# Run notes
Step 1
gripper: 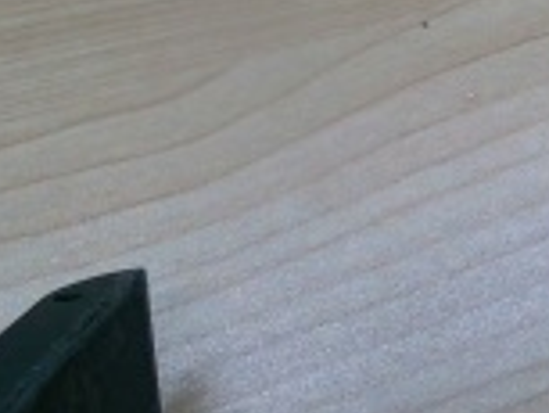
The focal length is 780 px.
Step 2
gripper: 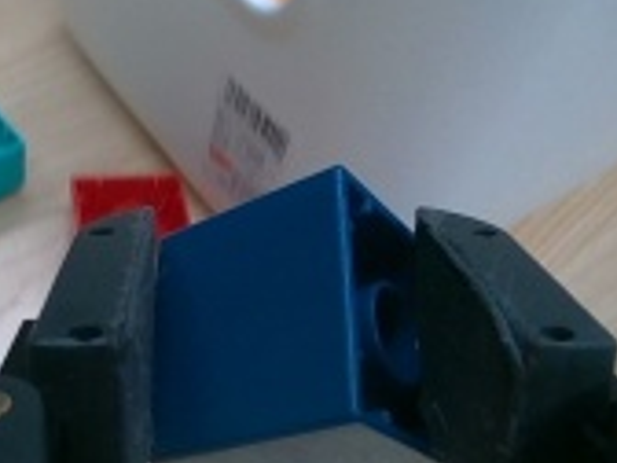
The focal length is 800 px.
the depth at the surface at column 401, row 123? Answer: 17.5 cm
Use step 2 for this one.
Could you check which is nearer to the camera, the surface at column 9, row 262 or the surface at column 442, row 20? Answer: the surface at column 442, row 20
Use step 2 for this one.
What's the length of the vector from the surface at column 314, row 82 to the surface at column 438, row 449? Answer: 10.5 cm
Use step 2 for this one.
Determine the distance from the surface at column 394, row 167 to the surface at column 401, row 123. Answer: 1.4 cm
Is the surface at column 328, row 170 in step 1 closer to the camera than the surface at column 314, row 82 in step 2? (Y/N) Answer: Y
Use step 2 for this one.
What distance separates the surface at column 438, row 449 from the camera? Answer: 9.1 cm
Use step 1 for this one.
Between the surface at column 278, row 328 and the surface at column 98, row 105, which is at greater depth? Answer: the surface at column 98, row 105
